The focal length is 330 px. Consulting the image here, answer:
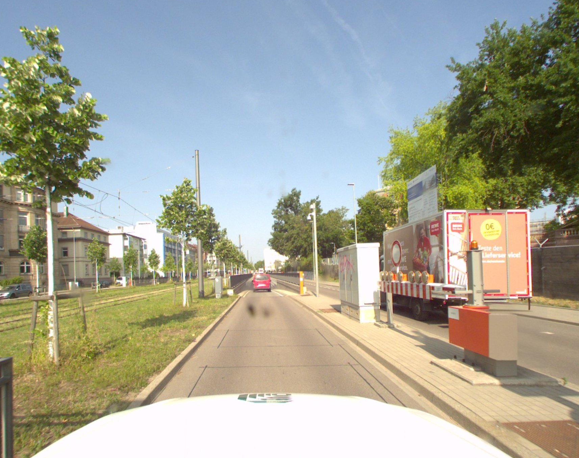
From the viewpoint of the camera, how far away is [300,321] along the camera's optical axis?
1050cm

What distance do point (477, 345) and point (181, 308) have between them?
12.8m

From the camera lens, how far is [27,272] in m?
50.4

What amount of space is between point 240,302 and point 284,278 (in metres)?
22.3

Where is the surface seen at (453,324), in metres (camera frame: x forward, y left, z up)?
(4.80, -2.32, -1.36)

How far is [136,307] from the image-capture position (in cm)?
1623

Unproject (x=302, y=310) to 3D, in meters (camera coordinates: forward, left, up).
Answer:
(13.31, -0.46, -3.35)

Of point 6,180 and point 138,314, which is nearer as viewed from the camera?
point 6,180

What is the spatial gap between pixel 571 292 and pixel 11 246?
61128mm

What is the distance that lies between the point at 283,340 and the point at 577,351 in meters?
5.54

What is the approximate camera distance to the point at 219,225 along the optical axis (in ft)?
83.2

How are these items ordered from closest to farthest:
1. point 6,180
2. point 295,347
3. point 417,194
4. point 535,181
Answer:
1. point 6,180
2. point 295,347
3. point 417,194
4. point 535,181

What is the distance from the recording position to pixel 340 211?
257 ft

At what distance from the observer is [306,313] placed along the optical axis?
40.8ft

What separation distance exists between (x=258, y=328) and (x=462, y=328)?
5.67 metres

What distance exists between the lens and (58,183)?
17.4ft

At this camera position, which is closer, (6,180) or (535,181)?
(6,180)

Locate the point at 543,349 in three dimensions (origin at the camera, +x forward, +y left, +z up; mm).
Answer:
(6466, -4790, -2286)

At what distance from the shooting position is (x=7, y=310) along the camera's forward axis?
54.3ft

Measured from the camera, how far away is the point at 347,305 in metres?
10.2

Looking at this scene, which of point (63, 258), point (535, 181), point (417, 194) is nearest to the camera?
point (417, 194)

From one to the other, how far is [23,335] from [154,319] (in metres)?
3.70

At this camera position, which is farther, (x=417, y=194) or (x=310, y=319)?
(x=417, y=194)
